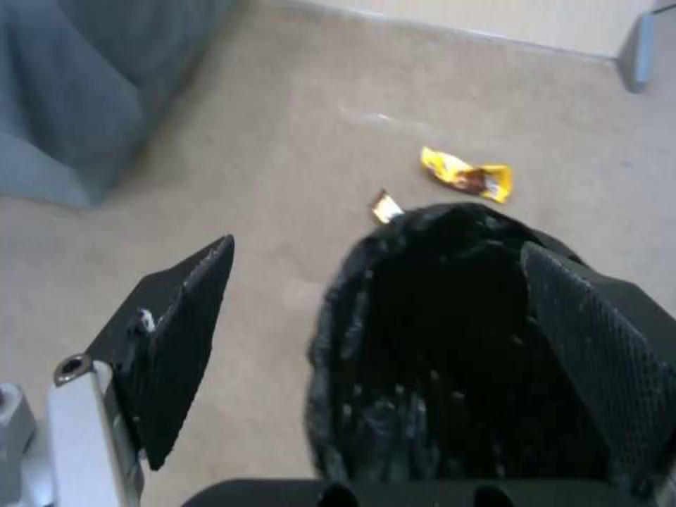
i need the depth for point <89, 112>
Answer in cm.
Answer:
50.5 centimeters
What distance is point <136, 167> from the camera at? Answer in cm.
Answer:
69.8 centimeters
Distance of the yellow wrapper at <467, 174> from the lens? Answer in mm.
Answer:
695 millimeters
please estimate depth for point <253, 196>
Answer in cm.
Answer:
66.7 centimeters
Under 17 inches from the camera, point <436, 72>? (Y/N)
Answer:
N
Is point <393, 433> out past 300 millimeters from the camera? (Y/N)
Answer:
Y
